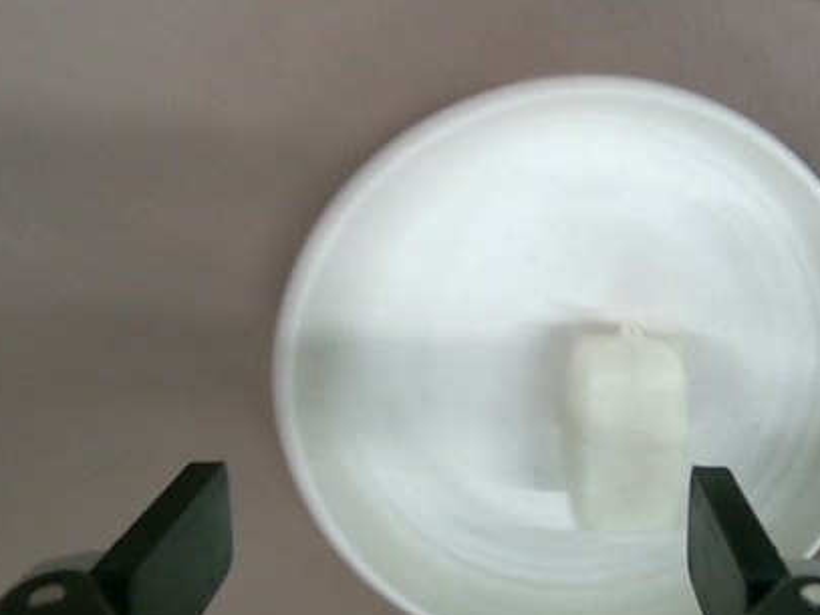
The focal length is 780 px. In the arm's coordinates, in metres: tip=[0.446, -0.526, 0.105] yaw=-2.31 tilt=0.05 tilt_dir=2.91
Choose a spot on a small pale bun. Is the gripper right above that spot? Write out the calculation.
Small pale bun: pixel (623, 426)
Spot straight below the gripper: (471, 358)
Offset right in the picture ≈ 0.050 m
Offset up in the picture ≈ -0.018 m
Picture right, in the arm's axes = (cos(yaw), sin(yaw)) = (cos(-2.31), sin(-2.31)) = (-0.674, -0.739)
Picture up, in the arm's axes = (-sin(yaw), cos(yaw)) = (0.739, -0.674)
Move = offset right · picture right + offset up · picture up = 0.050 · (-0.674, -0.739) + (-0.018) · (0.739, -0.674) = (-0.047, -0.025) m
Target = tip + move = (0.446, -0.526) + (-0.047, -0.025) = (0.399, -0.551) m
Length of the move = √((-0.047)² + (-0.025)²) = 0.053 m
Lined up (within 0.02 m)? 0.053 ≥ 0.02, so no
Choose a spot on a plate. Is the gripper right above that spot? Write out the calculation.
Plate: pixel (444, 309)
Spot straight below the gripper: (471, 358)
Offset right in the picture ≈ -0.008 m
Offset up in the picture ≈ 0.018 m
Picture right, in the arm's axes = (cos(yaw), sin(yaw)) = (cos(-2.31), sin(-2.31)) = (-0.674, -0.739)
Picture up, in the arm's axes = (-sin(yaw), cos(yaw)) = (0.739, -0.674)
Move = offset right · picture right + offset up · picture up = -0.008 · (-0.674, -0.739) + 0.018 · (0.739, -0.674) = (0.019, -0.006) m
Target = tip + move = (0.446, -0.526) + (0.019, -0.006) = (0.465, -0.532) m
Length of the move = √(0.019² + (-0.006)²) = 0.01992 m
Lined up (within 0.02 m)? 0.01992 < 0.02, so yes
